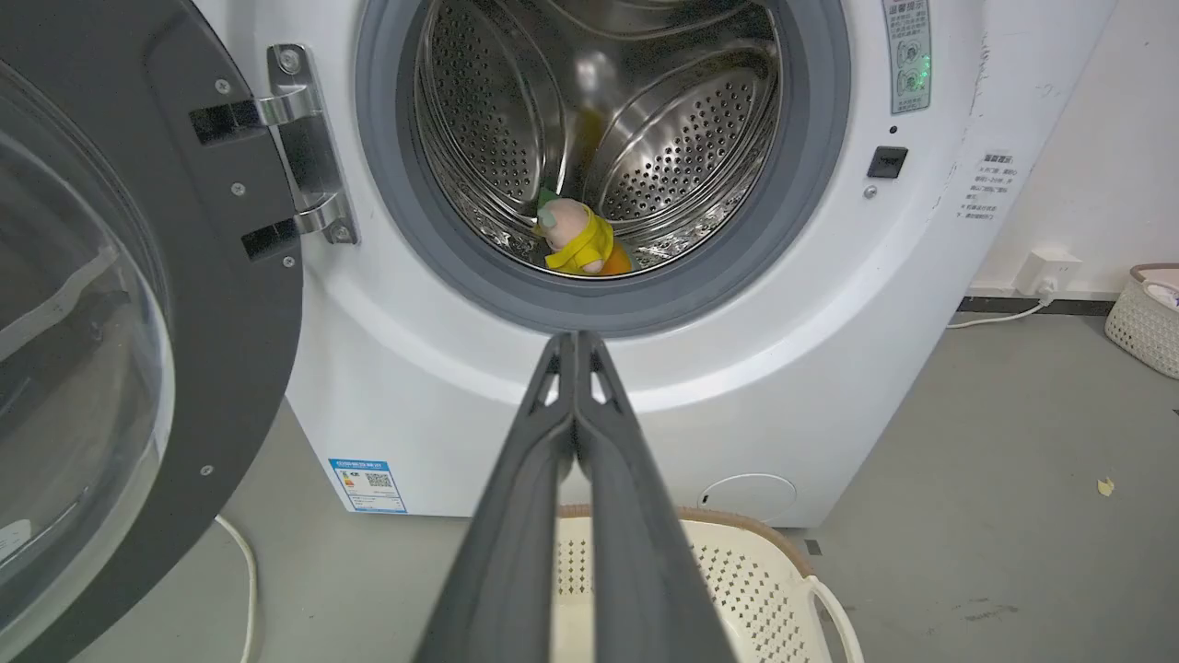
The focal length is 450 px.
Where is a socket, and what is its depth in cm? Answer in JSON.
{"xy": [1050, 265], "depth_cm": 90.4}
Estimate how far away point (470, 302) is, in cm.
40.5
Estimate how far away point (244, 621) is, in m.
0.502
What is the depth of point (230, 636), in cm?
48.9
